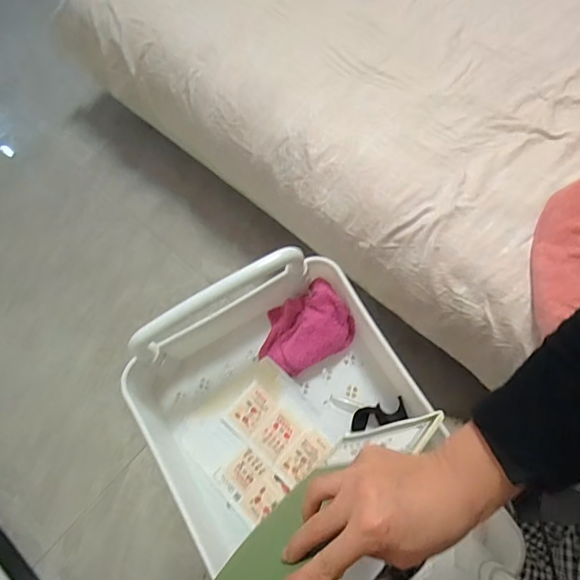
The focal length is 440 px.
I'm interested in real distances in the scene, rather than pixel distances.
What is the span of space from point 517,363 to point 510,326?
0.077 meters

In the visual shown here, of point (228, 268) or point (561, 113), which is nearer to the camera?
point (561, 113)

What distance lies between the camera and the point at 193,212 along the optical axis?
1319mm

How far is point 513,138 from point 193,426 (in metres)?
0.810

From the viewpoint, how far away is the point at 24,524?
1.087m

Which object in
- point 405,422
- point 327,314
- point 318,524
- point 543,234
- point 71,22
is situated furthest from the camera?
point 71,22

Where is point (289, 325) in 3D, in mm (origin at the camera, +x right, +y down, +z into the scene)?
(-1, 45, 560)

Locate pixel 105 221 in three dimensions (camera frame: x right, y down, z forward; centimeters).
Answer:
(-56.2, -20.7, 133.2)

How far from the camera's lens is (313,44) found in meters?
0.954

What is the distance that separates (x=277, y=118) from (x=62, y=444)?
1004 mm

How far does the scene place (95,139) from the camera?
56.60 inches

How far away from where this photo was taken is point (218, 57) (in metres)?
0.957

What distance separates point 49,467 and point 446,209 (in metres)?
1.161

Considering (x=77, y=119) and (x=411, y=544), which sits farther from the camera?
(x=77, y=119)

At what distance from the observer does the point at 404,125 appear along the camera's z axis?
89.0cm

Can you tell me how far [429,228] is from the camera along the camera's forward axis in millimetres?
825

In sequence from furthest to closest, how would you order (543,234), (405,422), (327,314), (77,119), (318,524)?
(77,119) > (543,234) > (327,314) > (405,422) > (318,524)

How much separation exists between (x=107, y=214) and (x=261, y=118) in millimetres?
656

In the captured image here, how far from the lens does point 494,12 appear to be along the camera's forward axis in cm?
99.7

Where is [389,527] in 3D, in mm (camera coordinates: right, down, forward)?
(64, 154, 283)

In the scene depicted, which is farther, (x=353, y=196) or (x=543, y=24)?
(x=543, y=24)

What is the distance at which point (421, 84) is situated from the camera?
0.926m

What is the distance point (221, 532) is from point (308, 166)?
66.9cm
